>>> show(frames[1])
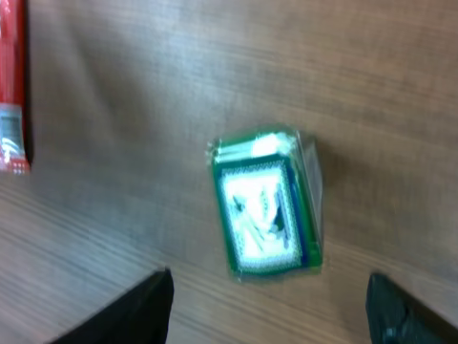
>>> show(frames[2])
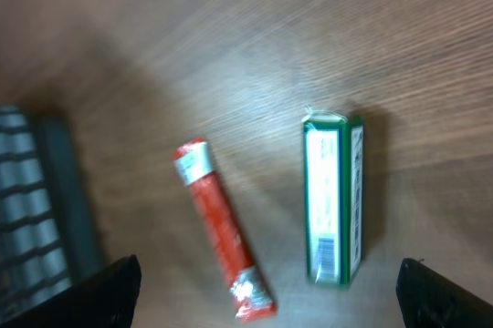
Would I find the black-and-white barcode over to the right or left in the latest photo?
right
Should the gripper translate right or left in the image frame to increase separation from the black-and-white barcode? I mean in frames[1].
right
